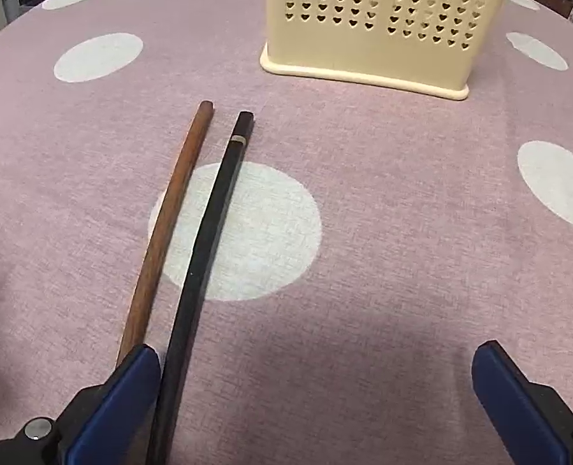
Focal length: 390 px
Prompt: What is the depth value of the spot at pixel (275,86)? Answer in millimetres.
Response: It's roughly 215 millimetres from the lens.

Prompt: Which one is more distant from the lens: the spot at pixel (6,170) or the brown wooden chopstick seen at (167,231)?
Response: Probably the spot at pixel (6,170).

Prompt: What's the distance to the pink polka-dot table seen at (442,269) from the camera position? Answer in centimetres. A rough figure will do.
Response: The depth is 15 centimetres.

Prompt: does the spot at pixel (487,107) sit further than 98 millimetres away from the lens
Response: Yep

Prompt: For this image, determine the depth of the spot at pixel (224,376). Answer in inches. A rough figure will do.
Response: It's about 5 inches away.

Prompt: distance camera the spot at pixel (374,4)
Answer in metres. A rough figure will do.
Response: I'd say 0.18 metres.

